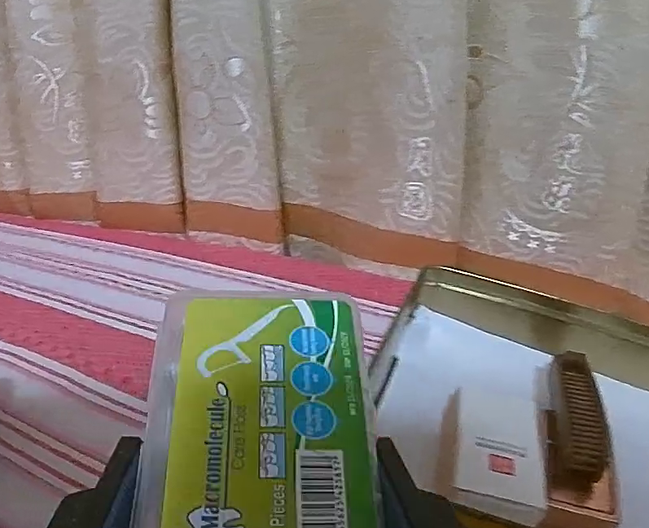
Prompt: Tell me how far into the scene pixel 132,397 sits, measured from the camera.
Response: 24.2 centimetres

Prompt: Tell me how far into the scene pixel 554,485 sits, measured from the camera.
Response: 18.5 centimetres

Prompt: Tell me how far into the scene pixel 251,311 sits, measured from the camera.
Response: 12.6 centimetres

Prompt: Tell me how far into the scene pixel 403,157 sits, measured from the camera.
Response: 38.3 centimetres

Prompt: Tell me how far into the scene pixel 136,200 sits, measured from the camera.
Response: 44.5 centimetres

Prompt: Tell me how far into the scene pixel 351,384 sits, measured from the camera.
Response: 11.3 centimetres

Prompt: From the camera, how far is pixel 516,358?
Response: 30.3 centimetres

